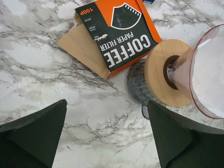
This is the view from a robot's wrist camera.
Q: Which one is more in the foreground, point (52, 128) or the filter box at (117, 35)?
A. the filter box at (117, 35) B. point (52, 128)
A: B. point (52, 128)
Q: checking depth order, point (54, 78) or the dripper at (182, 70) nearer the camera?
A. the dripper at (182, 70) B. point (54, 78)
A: A. the dripper at (182, 70)
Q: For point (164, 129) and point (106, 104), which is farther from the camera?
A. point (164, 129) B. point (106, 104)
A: B. point (106, 104)
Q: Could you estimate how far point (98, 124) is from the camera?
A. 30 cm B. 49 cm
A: A. 30 cm
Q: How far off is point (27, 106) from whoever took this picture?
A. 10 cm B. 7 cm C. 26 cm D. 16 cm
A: C. 26 cm
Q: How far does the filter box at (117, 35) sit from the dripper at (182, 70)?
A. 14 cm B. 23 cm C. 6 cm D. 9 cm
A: A. 14 cm
